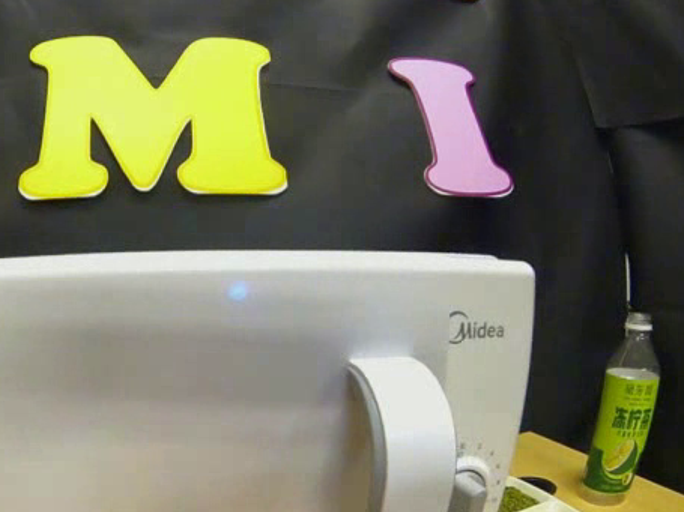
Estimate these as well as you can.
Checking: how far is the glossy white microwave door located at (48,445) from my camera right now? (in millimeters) About 108 millimeters from the camera.
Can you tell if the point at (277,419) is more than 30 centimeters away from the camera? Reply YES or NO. NO.
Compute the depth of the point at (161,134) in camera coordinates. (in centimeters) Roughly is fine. 59 centimeters from the camera.
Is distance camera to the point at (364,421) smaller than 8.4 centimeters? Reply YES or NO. NO.
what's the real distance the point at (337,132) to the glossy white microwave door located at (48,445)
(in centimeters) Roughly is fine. Looks like 63 centimeters.
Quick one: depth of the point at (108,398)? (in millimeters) Around 117 millimeters.
